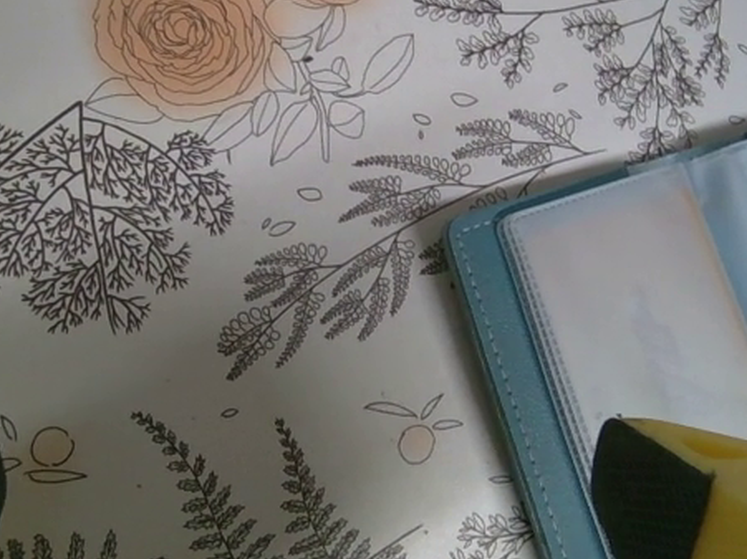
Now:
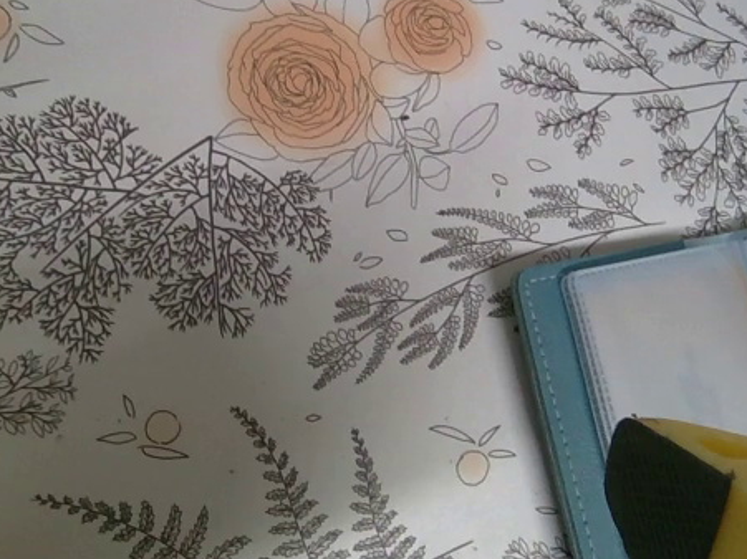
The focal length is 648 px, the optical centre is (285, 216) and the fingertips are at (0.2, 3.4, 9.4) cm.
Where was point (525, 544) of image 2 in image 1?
[481, 519]
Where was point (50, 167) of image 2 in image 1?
out of view
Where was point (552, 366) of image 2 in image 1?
[494, 322]
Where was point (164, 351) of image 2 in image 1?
[44, 357]
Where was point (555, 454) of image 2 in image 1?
[504, 418]
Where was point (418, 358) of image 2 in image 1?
[345, 330]
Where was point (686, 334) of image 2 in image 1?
[636, 270]
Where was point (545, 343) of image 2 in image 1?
[485, 297]
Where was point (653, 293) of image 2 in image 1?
[598, 229]
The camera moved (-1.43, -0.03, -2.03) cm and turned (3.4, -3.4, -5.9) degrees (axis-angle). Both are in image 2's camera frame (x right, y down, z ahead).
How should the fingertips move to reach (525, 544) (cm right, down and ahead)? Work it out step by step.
In image 1: (481, 519)
Lens distortion: small
Corrected for the turn = (481, 519) rotated by (-3.4, 3.4, 5.9) degrees = (495, 595)
Parallax in y = 595 - 544 = 51 px
Pixels from centre = 595 - 216 = 379 px
Depth = (focal length * move down - pixels from centre * move ahead) / parallax = (648 * (-0.03) - 379 * (-2.03)) / 51 = (-19.44 - (-769.37)) / 51 = 749.93 / 51 = 14.7 cm
Right of the camera: about 5.5 cm
Down from the camera: about 7.6 cm
From the fingertips = (right, down, depth) - fingertips = (5.5, 7.6, 14.7) - (0.2, 3.4, 9.4) = (5.3, 4.2, 5.3) cm
Between the fingers? no
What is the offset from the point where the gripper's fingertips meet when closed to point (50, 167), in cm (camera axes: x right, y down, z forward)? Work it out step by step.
In image 1: out of view, so can't triangulate
Depth: about 14.7 cm
Right of the camera = (x - centre x) * depth / focal length = (50 - 285) * 14.7 / 648 = -5.3 cm
Down from the camera = (y - centre y) * depth / focal length = (167 - 216) * 14.7 / 648 = -1.1 cm
From the fingertips = (right, down, depth) - fingertips = (-5.3, -1.1, 14.7) - (0.2, 3.4, 9.4) = (-5.5, -4.5, 5.3) cm
Between the fingers? no
